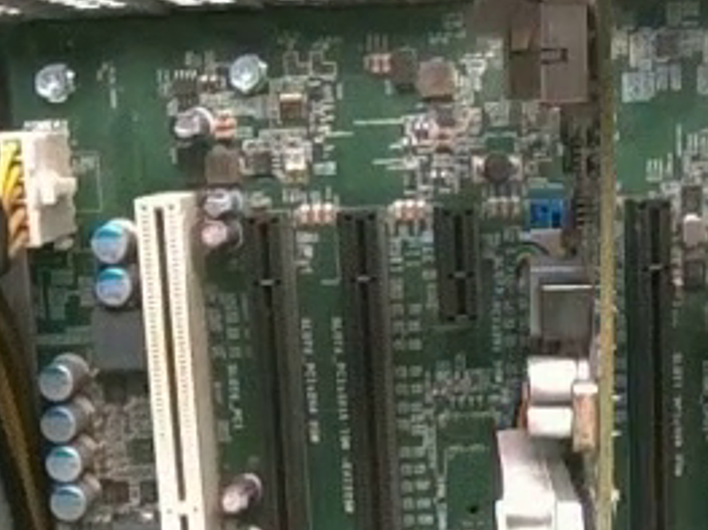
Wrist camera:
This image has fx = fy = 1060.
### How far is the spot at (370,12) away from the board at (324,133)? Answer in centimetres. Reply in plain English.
The real-world distance between the spot at (370,12) and the board at (324,133) is approximately 2.8cm.

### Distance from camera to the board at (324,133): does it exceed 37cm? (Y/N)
N

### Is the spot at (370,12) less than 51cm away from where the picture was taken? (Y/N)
Y

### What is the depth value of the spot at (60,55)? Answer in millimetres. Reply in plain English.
In camera coordinates, the spot at (60,55) has a depth of 235mm.

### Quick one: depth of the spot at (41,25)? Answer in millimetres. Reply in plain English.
Relative to the camera, the spot at (41,25) sits at a depth of 235mm.

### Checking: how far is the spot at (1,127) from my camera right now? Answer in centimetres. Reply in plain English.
From the viewpoint of this photo, the spot at (1,127) is 24.2cm away.

